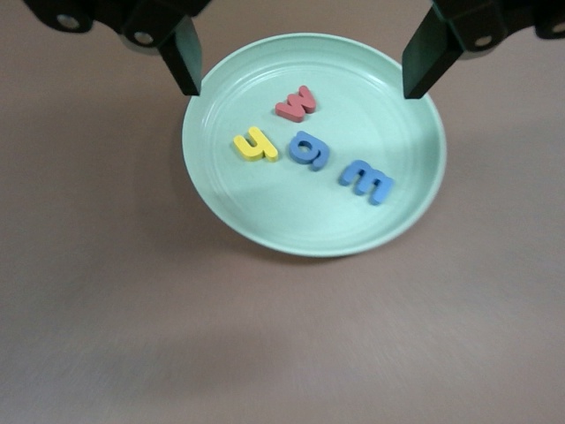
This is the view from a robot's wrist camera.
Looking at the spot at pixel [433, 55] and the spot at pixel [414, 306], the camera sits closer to the spot at pixel [433, 55].
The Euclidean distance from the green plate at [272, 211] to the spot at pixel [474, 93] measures 0.223 m.
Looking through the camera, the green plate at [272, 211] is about 0.260 m away.
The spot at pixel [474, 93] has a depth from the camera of 0.315 m.
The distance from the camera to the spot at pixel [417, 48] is 0.135 m.
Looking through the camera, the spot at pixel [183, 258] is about 0.251 m away.
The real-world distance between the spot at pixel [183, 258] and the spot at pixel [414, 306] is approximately 0.171 m.
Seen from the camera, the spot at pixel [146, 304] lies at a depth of 0.239 m.
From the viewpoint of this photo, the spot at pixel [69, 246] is 0.252 m away.
